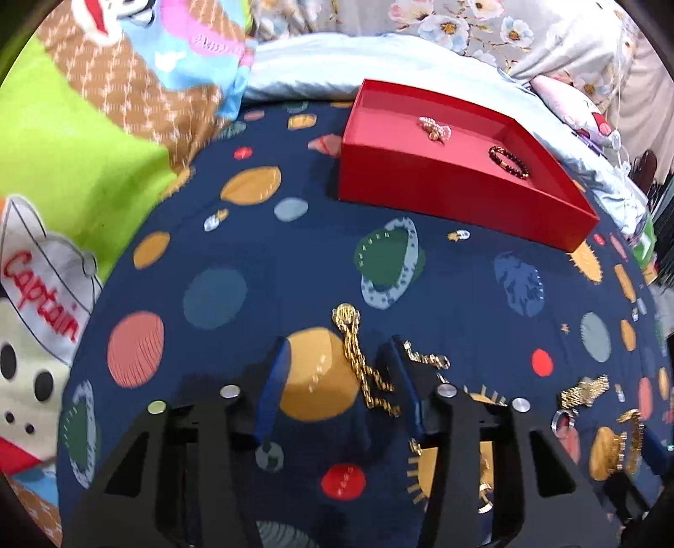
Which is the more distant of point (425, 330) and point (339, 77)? Point (339, 77).
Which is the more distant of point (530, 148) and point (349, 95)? Point (349, 95).
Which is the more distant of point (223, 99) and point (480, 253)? Point (223, 99).
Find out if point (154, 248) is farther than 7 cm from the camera Yes.
